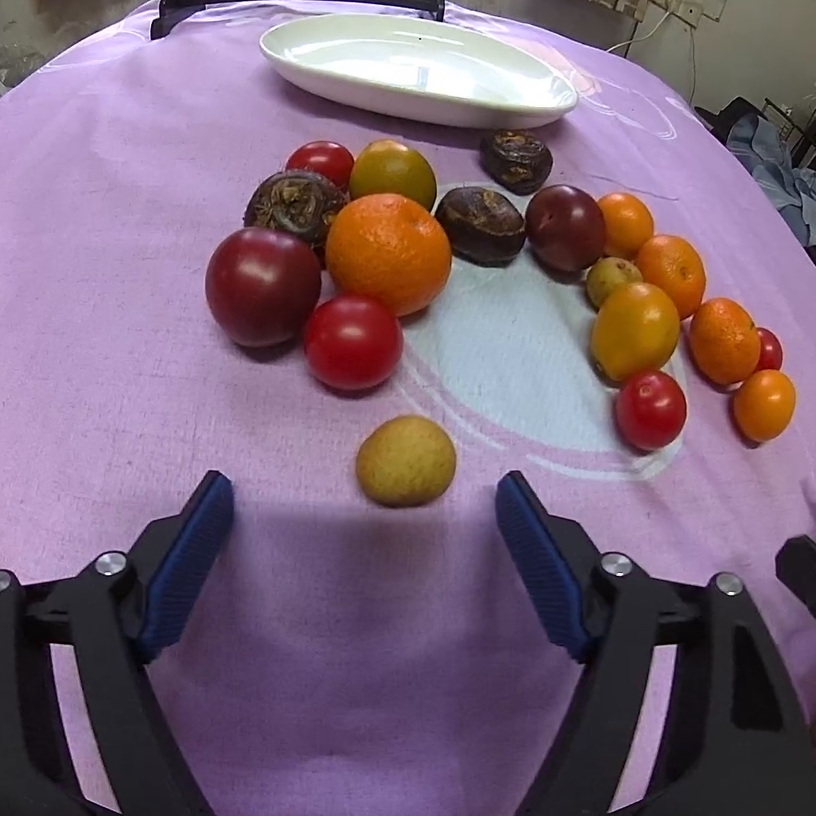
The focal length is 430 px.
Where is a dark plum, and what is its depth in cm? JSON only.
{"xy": [262, 287], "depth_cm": 12.3}
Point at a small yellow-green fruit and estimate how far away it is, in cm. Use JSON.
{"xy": [405, 460], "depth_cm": 11.1}
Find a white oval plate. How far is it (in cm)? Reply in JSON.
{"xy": [418, 72], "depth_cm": 29.8}
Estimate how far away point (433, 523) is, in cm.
12.1
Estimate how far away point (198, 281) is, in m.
0.160
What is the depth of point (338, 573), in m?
0.111
